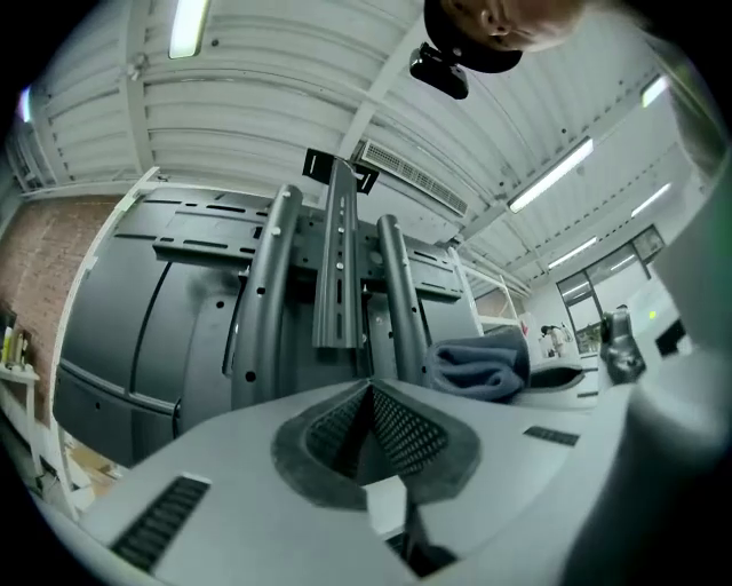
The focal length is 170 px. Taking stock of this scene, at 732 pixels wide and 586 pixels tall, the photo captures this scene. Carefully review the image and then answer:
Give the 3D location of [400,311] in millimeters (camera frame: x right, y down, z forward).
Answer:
(54, 26, 266)

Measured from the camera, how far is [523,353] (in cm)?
8.5

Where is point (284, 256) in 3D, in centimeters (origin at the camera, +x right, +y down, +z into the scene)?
(-11.0, -5.2, 21.6)

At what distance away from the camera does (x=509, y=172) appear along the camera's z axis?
1355 mm

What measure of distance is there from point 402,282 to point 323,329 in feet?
0.48

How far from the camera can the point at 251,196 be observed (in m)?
0.43

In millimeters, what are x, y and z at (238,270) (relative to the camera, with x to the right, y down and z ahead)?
(-204, -40, 239)

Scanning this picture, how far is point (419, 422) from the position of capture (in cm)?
6.5

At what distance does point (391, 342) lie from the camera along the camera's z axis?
0.33 meters

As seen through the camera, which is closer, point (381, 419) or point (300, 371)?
point (381, 419)

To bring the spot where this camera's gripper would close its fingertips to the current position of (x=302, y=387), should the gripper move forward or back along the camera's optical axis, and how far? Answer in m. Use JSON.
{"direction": "forward", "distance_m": 0.119}

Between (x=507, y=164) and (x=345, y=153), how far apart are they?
66.93 inches

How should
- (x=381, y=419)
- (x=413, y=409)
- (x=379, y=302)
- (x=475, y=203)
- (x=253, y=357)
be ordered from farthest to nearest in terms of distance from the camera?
(x=475, y=203) > (x=379, y=302) > (x=253, y=357) > (x=381, y=419) > (x=413, y=409)

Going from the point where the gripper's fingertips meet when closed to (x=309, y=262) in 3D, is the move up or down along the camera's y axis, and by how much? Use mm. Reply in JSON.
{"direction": "up", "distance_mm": 108}

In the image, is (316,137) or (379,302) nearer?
(379,302)

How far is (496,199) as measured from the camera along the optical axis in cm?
134.6

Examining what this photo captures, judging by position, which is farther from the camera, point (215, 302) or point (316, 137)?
point (316, 137)

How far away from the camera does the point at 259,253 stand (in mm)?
200

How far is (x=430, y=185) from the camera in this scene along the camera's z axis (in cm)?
138.4

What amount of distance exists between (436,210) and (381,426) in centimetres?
190.4

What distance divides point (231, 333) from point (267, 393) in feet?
0.45

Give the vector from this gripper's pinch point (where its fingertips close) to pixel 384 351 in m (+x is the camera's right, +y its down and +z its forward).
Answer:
(0.026, 0.053, 0.205)

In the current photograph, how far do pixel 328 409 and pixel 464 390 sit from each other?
0.08 m

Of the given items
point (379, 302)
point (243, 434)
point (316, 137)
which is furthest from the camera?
point (316, 137)

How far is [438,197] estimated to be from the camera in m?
1.45

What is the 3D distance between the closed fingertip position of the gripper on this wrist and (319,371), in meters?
0.17

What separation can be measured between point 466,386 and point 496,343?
0.116 feet
